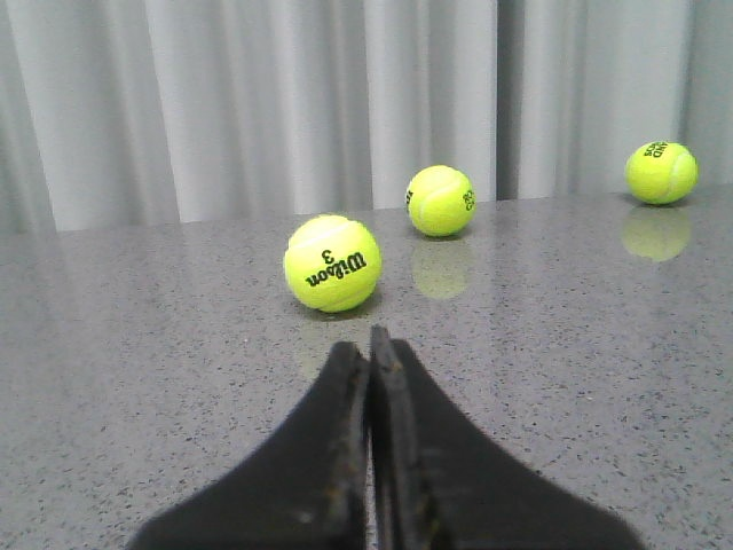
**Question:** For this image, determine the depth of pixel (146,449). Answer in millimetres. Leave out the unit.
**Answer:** 268

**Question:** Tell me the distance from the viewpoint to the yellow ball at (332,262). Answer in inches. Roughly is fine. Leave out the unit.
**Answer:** 15

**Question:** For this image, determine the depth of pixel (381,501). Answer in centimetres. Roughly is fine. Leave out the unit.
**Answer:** 10

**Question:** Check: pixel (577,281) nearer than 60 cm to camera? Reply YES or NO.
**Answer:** YES

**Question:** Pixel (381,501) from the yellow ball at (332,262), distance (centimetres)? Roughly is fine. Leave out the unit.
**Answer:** 27

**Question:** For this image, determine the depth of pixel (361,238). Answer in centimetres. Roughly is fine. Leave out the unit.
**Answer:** 38

